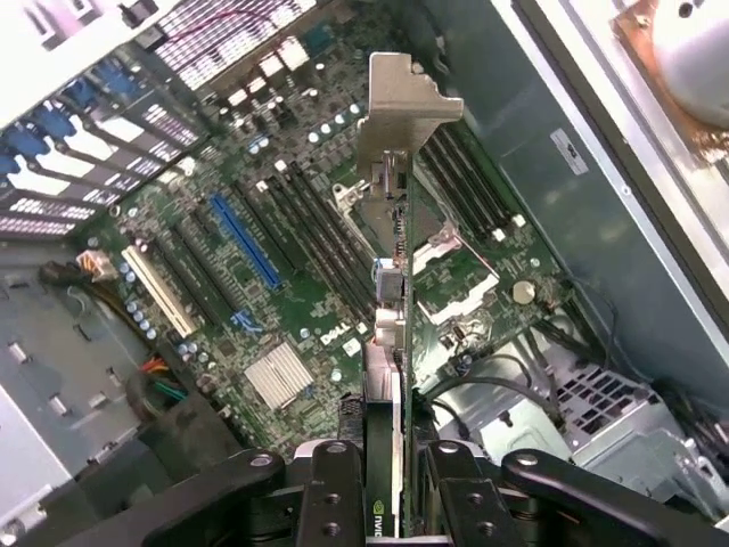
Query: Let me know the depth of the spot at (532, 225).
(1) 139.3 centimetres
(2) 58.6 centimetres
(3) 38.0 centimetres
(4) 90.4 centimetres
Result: 3
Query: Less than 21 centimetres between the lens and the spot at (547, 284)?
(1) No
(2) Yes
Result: 1
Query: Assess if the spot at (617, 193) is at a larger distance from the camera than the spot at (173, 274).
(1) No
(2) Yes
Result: 1
